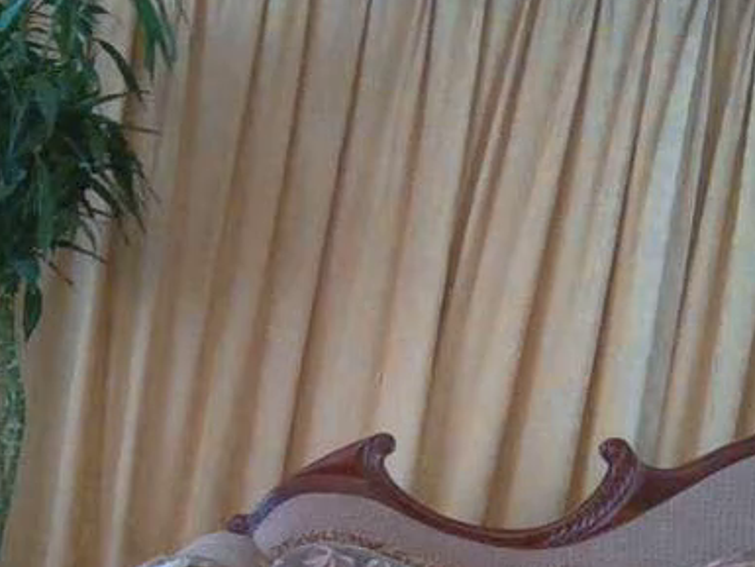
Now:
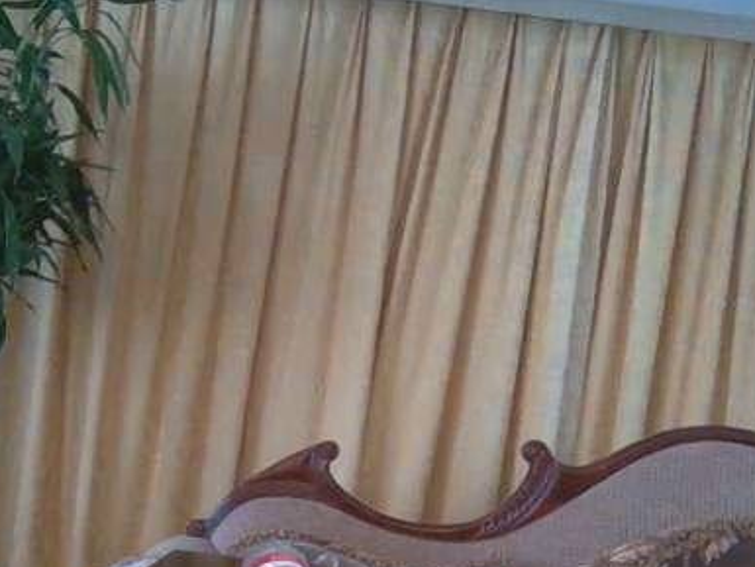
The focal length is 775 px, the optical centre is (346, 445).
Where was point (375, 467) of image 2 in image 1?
[434, 464]
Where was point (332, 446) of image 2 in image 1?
[388, 439]
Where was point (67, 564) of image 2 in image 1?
[105, 557]
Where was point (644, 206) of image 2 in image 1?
[744, 178]
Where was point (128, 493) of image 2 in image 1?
[170, 482]
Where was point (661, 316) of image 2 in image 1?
out of view
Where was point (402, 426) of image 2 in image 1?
[465, 418]
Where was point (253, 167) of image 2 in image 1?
[310, 135]
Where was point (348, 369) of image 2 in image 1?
[407, 355]
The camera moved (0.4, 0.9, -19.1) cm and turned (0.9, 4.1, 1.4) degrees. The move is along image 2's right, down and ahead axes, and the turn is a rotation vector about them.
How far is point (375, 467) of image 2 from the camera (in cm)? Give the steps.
Same point in image 1: (434, 464)
Lens distortion: small
Without the rotation = (434, 464) rotated by (-0.9, -4.1, -1.4) degrees = (379, 475)
Parallax in y = 475 − 467 = 8 px, too small to triangulate
Depth by eye ≈ 262.1 cm
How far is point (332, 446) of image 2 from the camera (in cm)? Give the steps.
Same point in image 1: (388, 439)
Lens distortion: small
Without the rotation = (388, 439) rotated by (-0.9, -4.1, -1.4) degrees = (332, 451)
Parallax in y = 451 − 446 = 5 px, too small to triangulate
Depth by eye ≈ 204.0 cm
